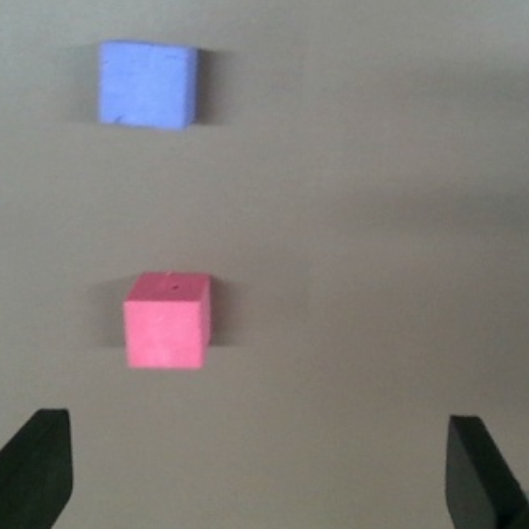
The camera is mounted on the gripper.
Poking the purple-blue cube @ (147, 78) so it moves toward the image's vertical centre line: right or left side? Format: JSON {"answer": "left"}
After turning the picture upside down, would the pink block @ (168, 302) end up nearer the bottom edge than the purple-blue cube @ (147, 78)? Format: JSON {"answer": "no"}
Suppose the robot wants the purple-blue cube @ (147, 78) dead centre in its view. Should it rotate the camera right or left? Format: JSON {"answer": "left"}
